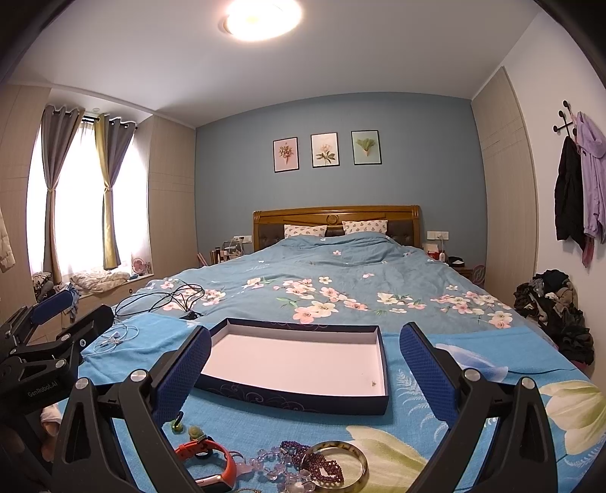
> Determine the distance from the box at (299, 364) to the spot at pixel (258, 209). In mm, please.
2485 mm
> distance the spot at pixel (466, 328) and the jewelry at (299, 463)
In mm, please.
587 mm
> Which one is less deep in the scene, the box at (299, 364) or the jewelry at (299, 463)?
the jewelry
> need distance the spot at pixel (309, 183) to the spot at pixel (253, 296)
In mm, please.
1929 mm
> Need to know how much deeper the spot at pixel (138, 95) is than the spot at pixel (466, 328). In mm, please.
949 mm
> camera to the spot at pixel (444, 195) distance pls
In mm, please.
2057 mm
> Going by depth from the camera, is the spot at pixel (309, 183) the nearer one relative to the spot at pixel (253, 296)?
no
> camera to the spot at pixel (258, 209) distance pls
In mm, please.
2637 mm
